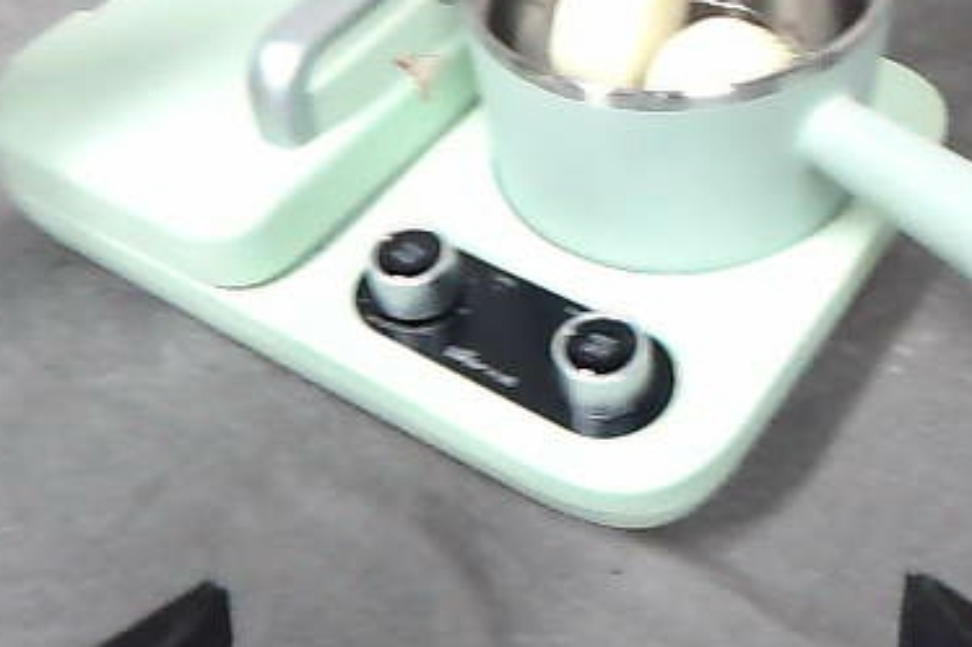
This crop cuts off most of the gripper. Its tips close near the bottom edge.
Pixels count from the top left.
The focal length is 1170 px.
L/R offset from the fingertips to the mint-green steamer pot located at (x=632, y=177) ... Right: 24 mm.
end effector to the mint-green steamer pot axial ... 297 mm.
